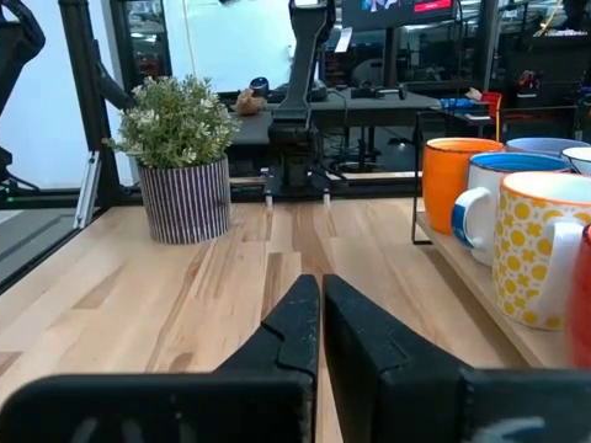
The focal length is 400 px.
Estimate depth: the mugs at x=548, y=247.
Options: 28 cm | 93 cm | 51 cm
-> 28 cm
Point x=122, y=403 and point x=113, y=275: which is further from the camera?
Options: point x=113, y=275 | point x=122, y=403
-> point x=113, y=275
What's the distance to point x=213, y=190 from the camera position?
Options: 30 cm | 58 cm | 15 cm | 8 cm
-> 58 cm
From the camera's viewpoint, is point x=560, y=95 closer in than point x=292, y=89?
Options: No | Yes
-> No
